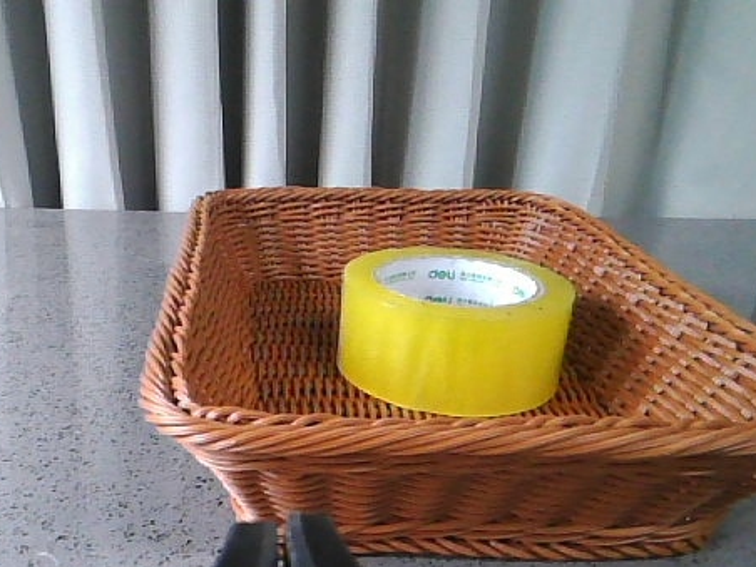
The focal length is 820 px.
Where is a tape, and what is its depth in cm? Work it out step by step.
Position in the image: (450, 330)
Opposite edges: (339, 322), (564, 341)
Size in pixels = √((564 - 339)² + (341 - 322)²) = 226 px
Real size ≈ 10.4 cm
Distance from the camera = focal length × real size / size in pixels = 820 × 10.4 / 226 = 37.7 cm
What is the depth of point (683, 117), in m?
0.762
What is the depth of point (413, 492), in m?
0.264
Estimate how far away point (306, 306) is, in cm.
50.4
